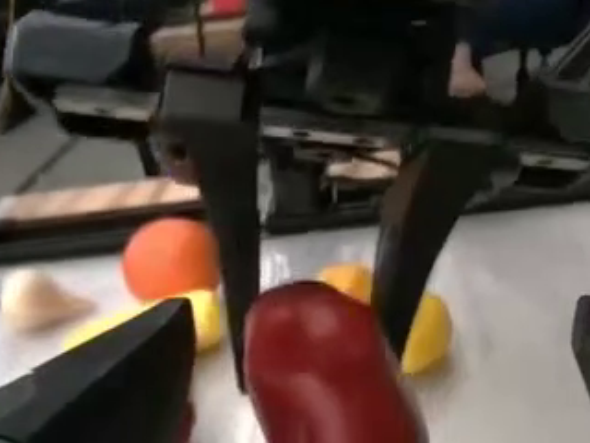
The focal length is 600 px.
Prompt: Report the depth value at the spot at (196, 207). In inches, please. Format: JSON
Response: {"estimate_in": 24.6}

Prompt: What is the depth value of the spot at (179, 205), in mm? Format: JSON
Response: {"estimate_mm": 633}

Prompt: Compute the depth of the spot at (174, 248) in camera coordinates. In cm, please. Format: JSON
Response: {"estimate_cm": 45.1}

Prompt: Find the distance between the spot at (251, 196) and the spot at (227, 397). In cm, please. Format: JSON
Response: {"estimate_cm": 25.3}

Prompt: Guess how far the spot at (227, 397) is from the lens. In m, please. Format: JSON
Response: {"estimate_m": 0.387}

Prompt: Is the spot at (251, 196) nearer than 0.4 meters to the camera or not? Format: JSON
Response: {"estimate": true}

